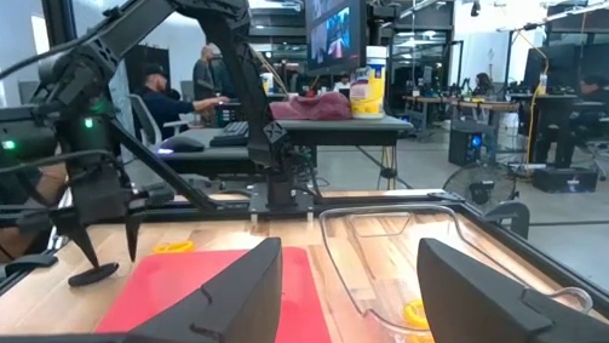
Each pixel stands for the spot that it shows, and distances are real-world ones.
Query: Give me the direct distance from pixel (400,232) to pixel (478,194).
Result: 2.34 m
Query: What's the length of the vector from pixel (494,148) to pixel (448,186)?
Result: 2.00 m
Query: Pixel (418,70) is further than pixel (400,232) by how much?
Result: 4.68 m
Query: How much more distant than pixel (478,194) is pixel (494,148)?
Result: 1.66 m
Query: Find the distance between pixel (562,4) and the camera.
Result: 4.75 m
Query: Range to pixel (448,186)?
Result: 2.81 m
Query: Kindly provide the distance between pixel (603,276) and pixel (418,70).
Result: 3.75 m
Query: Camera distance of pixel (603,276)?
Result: 2.20 m
